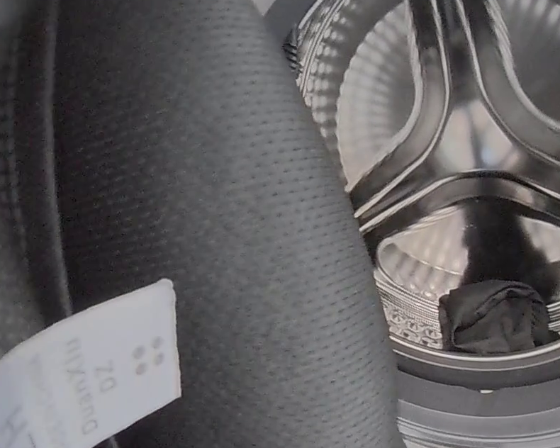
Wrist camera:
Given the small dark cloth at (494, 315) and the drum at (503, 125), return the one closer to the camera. the small dark cloth
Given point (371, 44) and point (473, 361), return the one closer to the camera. point (473, 361)
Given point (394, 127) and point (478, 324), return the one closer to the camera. point (478, 324)
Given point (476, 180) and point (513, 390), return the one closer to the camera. point (513, 390)
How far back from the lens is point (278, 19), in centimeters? 22.1 centimetres
